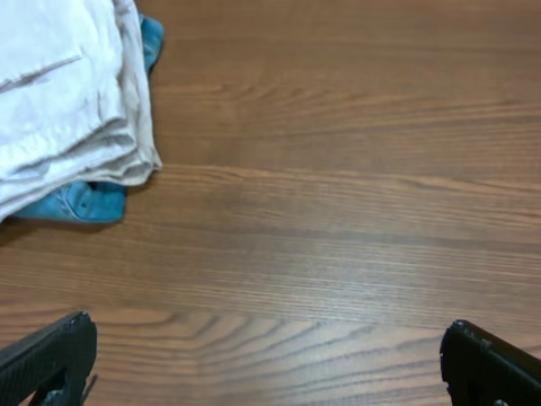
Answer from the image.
Looking at this frame, how far are the fingertips from the cloth located at column 30, row 123?
1. 36.2 cm
2. 68.1 cm
1. 36.2 cm
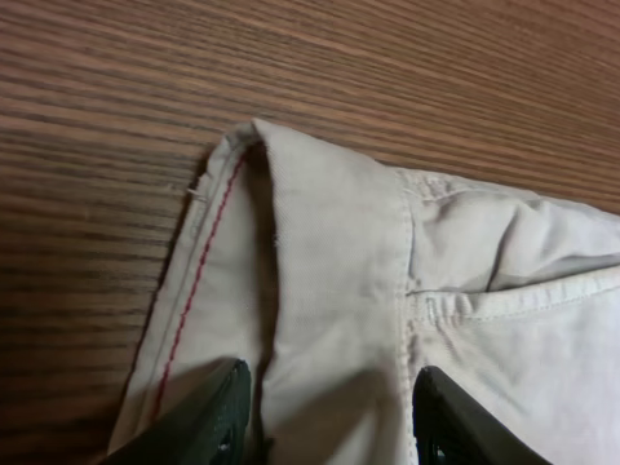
Looking at this frame, how far are the fingertips from the cloth located at column 363, row 270?
1. 1.7 cm
2. 3.3 cm
2. 3.3 cm
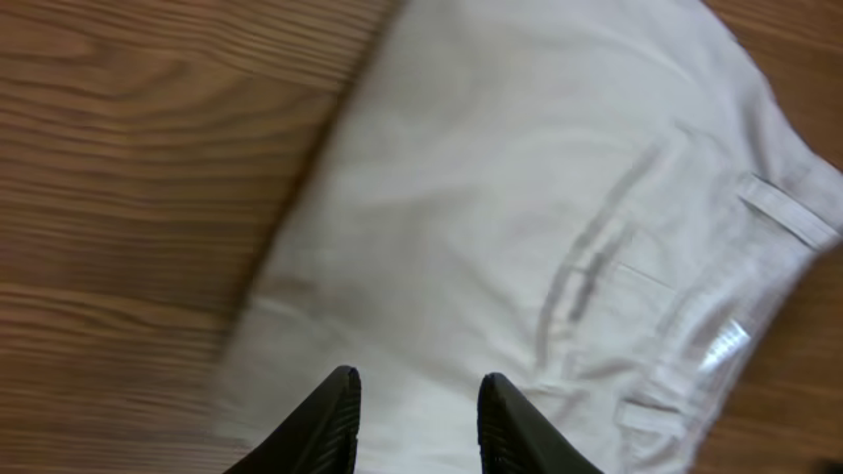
Looking at this frame, how far are the fingertips from the cloth located at column 563, row 223?
1. 1.9 cm
2. 8.5 cm
3. 18.2 cm
4. 4.0 cm
3. 18.2 cm
